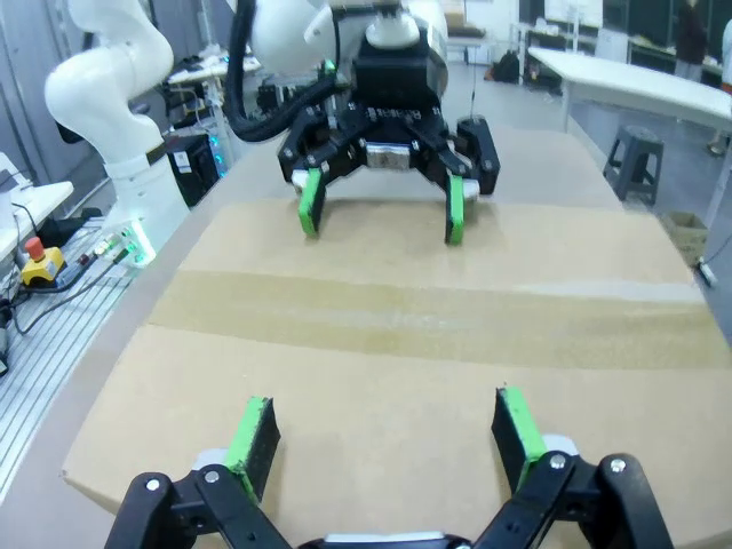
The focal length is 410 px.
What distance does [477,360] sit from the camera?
0.593 feet

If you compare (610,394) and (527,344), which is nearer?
(610,394)

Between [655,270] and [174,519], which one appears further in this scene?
[655,270]

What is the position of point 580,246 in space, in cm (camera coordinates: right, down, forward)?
(13.4, -2.4, 23.5)

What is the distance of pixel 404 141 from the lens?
0.900 ft

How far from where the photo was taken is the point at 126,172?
56.8 centimetres

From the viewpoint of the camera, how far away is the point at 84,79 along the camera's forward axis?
421mm

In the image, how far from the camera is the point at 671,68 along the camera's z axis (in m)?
3.85

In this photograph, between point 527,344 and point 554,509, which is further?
point 527,344

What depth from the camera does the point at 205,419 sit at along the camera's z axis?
16.5 cm

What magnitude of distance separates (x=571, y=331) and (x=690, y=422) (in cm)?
7.7

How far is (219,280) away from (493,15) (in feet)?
16.46

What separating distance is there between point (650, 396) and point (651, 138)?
2539 mm

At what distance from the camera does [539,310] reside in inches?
7.87

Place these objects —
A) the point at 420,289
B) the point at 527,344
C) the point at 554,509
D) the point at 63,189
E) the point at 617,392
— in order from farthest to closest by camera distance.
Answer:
the point at 63,189
the point at 420,289
the point at 527,344
the point at 617,392
the point at 554,509

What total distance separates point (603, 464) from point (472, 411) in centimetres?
7.9

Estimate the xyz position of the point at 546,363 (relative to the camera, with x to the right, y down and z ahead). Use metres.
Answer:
(0.082, 0.036, 0.175)

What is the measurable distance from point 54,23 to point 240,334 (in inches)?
132.32

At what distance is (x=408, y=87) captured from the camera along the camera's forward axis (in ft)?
0.85

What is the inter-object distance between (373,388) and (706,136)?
4.92 m

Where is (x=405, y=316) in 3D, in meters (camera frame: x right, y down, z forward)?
(0.019, 0.016, 0.205)

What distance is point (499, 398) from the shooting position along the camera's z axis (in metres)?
0.14

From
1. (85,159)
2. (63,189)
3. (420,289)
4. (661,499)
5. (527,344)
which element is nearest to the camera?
(661,499)
